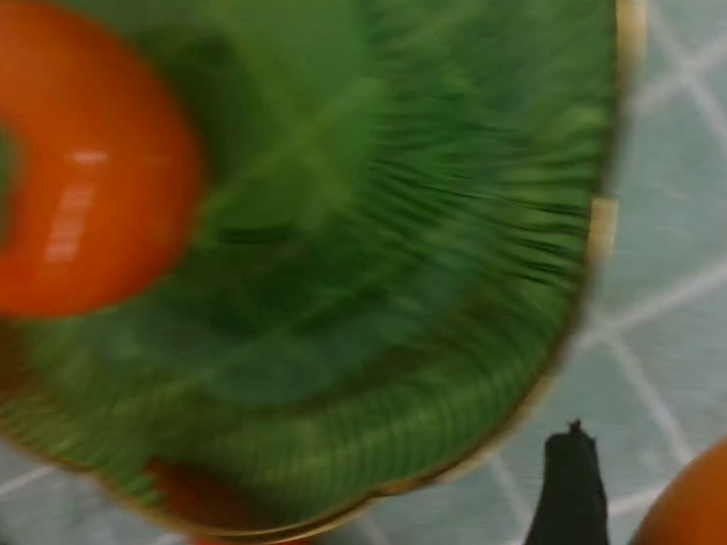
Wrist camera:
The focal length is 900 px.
(1) Is the camera closer to the point at <255, 382> than to the point at <671, 203>? Answer yes or no.
Solution: No.
(2) Determine whether the point at <165, 385> or the point at <426, 245> is closer to the camera.
Solution: The point at <426, 245>.
(3) What's the depth of the point at <125, 193> in this frame in meters?
Solution: 0.225 m.
(4) Depth estimate for the point at <1, 131>, please. [meters]
Solution: 0.217 m.
(5) How much distance lies between the point at <426, 245> and the point at <125, 193>, point to point in meters?
Solution: 0.074 m.
(6) Measure the straight-line distance from the point at <165, 385> to the point at <671, 203>. [meters]
Solution: 0.158 m.
